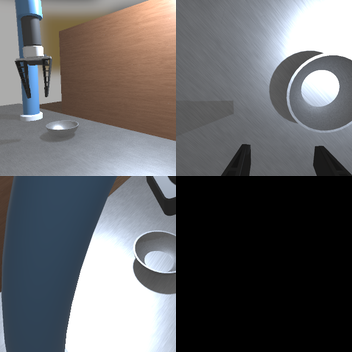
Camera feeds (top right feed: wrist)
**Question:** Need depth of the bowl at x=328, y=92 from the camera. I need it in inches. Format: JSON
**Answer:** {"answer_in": 8.6}

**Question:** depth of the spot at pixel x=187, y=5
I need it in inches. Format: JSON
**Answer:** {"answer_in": 7.5}

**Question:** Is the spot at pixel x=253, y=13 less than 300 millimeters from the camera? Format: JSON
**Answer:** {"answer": true}

